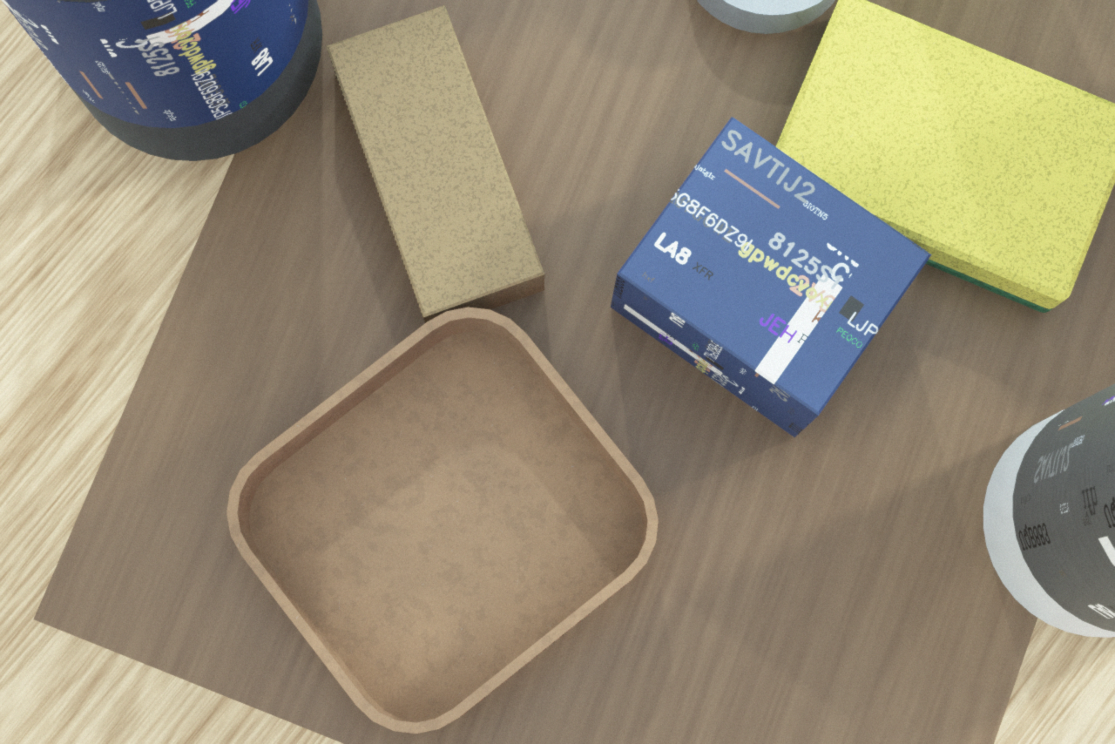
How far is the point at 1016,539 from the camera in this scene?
1.949ft

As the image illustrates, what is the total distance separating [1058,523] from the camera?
54.4cm

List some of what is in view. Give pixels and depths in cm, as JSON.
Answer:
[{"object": "box", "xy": [766, 278], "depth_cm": 58.9}, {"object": "sponge", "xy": [957, 151], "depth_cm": 62.9}]

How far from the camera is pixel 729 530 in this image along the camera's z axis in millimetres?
632

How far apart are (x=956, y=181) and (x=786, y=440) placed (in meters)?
0.102

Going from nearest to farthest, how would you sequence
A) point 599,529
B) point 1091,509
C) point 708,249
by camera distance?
point 1091,509
point 708,249
point 599,529

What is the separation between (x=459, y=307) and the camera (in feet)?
2.034

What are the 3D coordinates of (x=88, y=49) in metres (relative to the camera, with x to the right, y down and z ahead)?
(-0.132, -0.091, 0.537)

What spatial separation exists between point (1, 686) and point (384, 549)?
13.2 cm

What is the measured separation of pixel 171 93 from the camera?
0.577m

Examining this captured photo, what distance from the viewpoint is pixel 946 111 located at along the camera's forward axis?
631mm

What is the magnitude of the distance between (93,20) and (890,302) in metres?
0.250

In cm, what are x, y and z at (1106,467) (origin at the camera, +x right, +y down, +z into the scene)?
(14.3, 2.5, 49.7)

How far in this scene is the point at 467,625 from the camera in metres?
0.624

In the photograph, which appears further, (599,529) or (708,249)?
(599,529)

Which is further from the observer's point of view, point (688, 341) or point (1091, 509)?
point (688, 341)

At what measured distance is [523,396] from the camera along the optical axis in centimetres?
63.6
